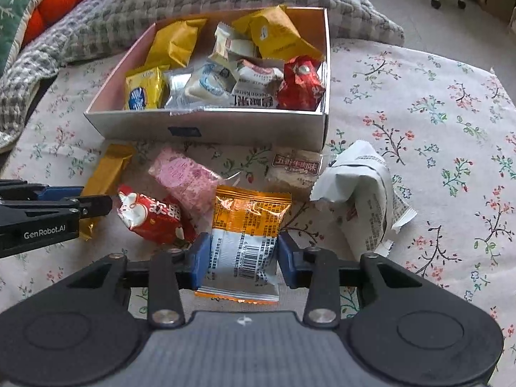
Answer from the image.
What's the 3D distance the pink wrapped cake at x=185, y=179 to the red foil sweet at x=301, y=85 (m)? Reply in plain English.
Going straight from the pink wrapped cake at x=185, y=179 to the red foil sweet at x=301, y=85 covers 0.117 meters.
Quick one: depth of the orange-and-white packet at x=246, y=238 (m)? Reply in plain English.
The camera sees the orange-and-white packet at x=246, y=238 at a depth of 0.138 meters.
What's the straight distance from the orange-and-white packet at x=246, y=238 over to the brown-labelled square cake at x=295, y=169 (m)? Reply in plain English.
The orange-and-white packet at x=246, y=238 and the brown-labelled square cake at x=295, y=169 are 0.080 meters apart.
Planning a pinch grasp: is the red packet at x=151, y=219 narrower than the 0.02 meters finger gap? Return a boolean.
False
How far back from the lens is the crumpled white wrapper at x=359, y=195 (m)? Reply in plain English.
The depth of the crumpled white wrapper at x=359, y=195 is 0.160 meters.
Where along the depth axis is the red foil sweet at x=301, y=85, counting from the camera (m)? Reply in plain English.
The estimated depth of the red foil sweet at x=301, y=85 from the camera is 0.195 meters.
